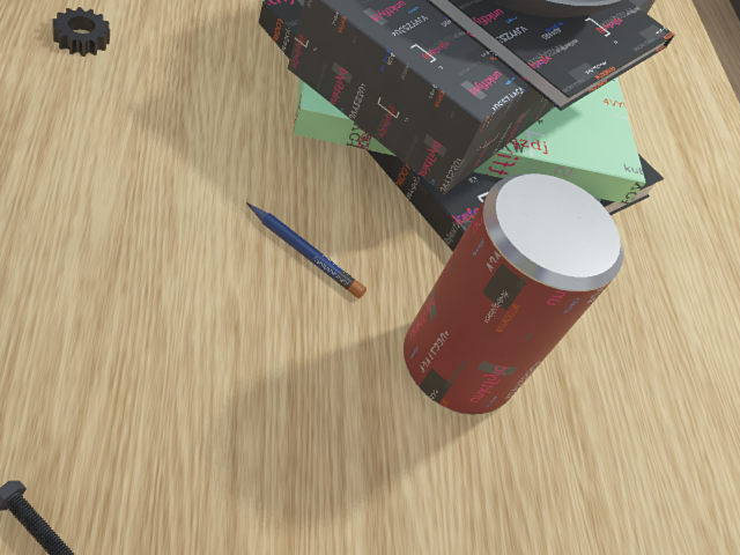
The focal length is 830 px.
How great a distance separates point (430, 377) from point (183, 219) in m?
0.17

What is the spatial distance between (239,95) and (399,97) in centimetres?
13.2

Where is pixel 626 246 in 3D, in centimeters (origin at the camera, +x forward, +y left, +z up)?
(55.7, -16.8, 2.0)

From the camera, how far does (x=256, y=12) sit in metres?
0.60

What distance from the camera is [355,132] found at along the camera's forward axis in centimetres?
50.3

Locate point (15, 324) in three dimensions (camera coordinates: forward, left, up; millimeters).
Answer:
(400, 174, -23)

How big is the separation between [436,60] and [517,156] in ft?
0.31

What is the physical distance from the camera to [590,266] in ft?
1.18

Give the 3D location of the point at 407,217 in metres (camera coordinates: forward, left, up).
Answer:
(0.518, -0.023, 0.037)

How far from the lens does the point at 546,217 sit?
14.51 inches

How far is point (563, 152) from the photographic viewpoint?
0.53 metres

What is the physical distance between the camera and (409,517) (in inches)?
15.73

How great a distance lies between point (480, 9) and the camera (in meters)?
0.48

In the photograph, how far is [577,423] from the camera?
1.511 feet

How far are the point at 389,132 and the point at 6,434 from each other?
0.26 meters

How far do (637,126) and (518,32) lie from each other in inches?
8.17

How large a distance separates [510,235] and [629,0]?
0.28 meters

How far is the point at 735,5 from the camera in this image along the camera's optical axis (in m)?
2.49
